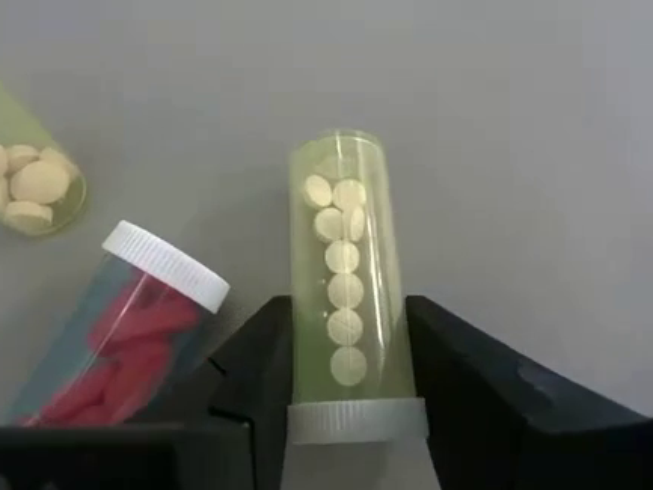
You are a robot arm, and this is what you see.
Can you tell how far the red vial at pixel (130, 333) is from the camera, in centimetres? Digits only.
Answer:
8.7
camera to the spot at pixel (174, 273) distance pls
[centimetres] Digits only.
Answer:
8.9
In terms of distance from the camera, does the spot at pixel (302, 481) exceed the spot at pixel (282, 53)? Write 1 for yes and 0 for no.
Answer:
0
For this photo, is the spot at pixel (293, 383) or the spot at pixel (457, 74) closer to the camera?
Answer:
spot at pixel (293, 383)
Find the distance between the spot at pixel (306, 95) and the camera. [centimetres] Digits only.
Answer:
13.0
